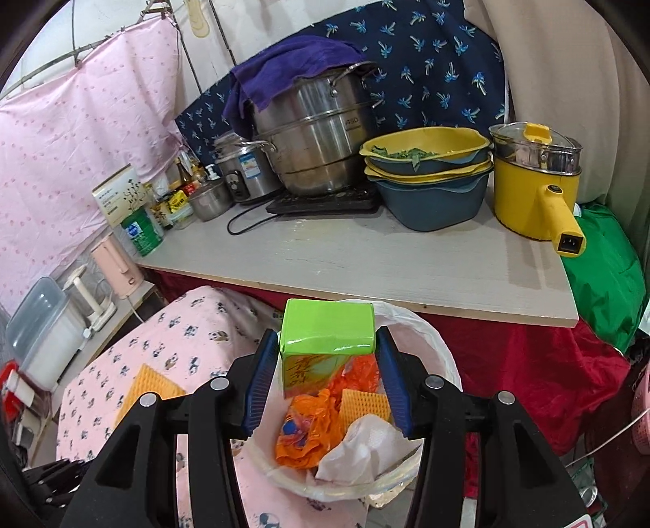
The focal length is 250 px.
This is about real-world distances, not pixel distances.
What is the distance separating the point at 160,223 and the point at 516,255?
1281 millimetres

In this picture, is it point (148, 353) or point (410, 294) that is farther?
point (148, 353)

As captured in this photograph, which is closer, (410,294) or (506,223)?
(410,294)

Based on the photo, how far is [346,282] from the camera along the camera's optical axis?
1.196ft

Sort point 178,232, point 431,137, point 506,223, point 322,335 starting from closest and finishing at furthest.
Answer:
point 322,335
point 506,223
point 431,137
point 178,232

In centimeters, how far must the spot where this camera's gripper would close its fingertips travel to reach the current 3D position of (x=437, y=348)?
17.3

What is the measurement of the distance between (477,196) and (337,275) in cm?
26.9

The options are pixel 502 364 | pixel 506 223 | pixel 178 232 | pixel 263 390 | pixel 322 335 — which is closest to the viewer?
pixel 263 390

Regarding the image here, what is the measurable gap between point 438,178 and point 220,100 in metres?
0.994

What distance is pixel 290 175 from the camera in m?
0.526

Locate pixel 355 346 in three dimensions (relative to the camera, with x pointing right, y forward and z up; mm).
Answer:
(13, 110, -33)

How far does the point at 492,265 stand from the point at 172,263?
2.562 ft

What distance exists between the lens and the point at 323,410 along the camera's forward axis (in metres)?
0.320

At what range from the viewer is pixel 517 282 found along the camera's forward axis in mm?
262

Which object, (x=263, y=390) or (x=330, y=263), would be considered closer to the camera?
(x=263, y=390)

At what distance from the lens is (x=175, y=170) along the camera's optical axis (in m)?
1.130

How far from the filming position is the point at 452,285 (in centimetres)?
29.9

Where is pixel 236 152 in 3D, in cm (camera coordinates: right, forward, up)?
(-28.0, 68.1, 37.1)

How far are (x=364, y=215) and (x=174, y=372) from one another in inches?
18.67

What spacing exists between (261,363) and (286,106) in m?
0.476

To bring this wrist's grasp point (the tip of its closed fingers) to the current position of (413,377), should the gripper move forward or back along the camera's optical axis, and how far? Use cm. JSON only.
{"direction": "back", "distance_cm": 4.8}

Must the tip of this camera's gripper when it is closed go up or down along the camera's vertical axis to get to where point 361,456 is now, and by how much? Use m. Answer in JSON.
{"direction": "down", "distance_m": 0.183}

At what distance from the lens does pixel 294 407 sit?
1.097 feet

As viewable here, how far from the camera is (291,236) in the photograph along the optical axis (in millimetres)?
531

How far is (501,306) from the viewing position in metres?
0.247

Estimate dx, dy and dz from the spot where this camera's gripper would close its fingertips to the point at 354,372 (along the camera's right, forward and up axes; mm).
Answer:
(39, 219, -109)

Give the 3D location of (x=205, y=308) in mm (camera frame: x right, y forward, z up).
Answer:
(-243, 462, -72)
